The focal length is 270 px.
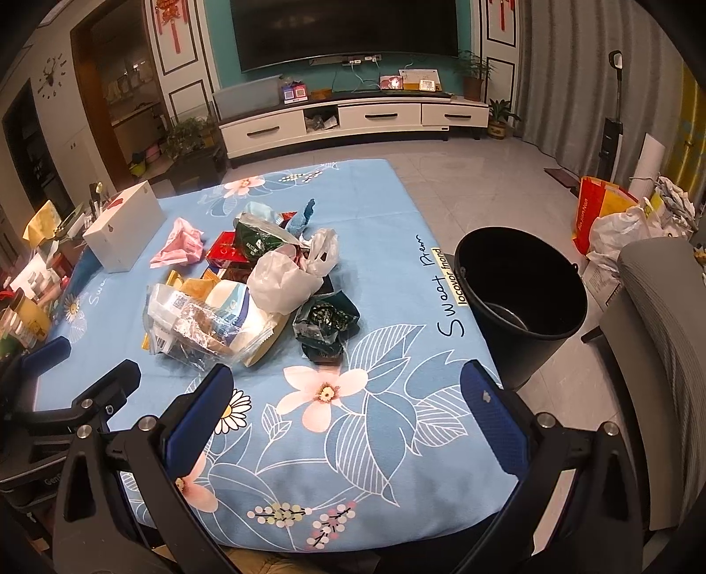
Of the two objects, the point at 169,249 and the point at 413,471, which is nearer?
the point at 413,471

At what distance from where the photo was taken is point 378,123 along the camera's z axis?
1.694 m

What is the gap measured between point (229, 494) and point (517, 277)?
0.538 m

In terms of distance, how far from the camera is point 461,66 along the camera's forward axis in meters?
1.552

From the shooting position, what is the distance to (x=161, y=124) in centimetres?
251.7

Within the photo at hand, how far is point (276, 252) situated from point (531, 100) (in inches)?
108.84

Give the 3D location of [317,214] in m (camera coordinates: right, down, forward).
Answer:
(-0.057, -0.129, 0.473)

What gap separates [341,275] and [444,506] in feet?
0.993

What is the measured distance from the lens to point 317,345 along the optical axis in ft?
0.844

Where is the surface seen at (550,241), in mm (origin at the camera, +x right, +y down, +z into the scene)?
(930, -212, 997)

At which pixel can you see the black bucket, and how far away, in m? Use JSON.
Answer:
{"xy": [525, 300], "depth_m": 0.436}

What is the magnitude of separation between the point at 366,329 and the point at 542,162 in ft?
7.528

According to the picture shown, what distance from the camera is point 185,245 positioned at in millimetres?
410

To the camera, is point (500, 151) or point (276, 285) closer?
point (276, 285)

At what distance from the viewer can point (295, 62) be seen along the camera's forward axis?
1476 millimetres

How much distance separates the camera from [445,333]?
29.4cm

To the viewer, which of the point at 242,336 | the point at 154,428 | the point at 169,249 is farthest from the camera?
the point at 169,249

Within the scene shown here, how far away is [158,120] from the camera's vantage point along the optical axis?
2.442m
